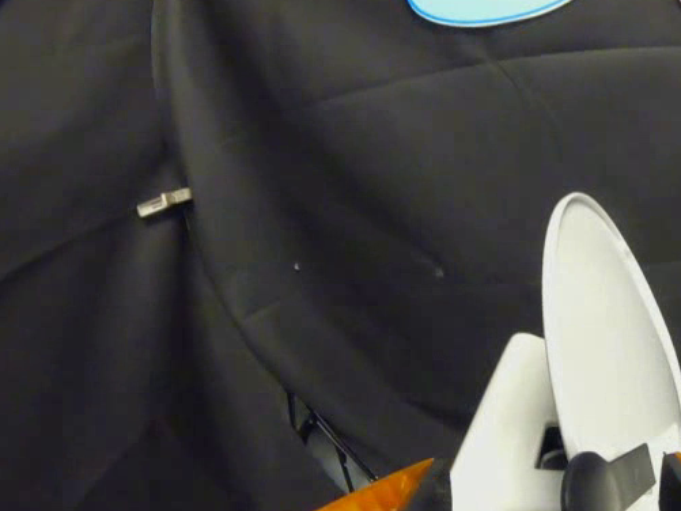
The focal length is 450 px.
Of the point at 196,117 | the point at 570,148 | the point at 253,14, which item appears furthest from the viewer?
the point at 196,117

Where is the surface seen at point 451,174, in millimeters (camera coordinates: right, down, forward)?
(164, -143, 663)

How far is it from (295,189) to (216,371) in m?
0.50

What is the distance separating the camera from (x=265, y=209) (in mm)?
856

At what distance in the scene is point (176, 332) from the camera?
2.926 feet

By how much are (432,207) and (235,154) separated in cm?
40.7

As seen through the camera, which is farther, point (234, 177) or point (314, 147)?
point (234, 177)

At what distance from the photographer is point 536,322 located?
2.315 feet

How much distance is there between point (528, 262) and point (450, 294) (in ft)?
0.50

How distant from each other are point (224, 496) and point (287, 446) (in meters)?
0.25

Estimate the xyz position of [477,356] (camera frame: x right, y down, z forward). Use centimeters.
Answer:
(25.2, 22.0, 79.3)

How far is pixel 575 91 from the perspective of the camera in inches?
20.81

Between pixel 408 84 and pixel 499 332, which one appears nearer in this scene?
pixel 408 84

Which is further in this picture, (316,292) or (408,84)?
(316,292)

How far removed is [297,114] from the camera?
0.74 meters

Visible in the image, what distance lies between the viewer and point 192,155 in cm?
85.2

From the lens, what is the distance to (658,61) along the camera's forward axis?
1.484 ft

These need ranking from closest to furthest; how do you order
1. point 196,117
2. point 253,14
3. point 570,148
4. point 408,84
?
1. point 570,148
2. point 408,84
3. point 253,14
4. point 196,117

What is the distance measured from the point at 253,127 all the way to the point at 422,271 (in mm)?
436

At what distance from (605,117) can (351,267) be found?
515 mm

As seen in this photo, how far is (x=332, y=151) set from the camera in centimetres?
73.3

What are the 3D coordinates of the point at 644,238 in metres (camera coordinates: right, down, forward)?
(0.454, -0.038, 0.561)

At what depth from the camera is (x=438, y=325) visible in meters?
0.80
